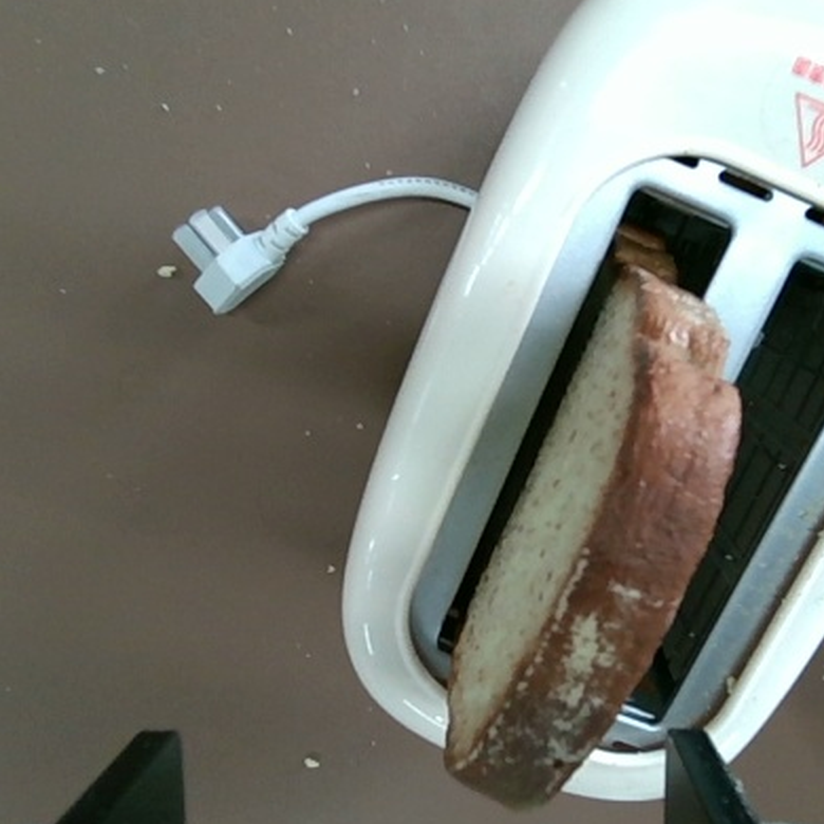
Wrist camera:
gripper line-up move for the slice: Right 3.1 cm; up 4.9 cm
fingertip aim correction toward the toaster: Right 7.1 cm; up 13.3 cm
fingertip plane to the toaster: 2.2 cm
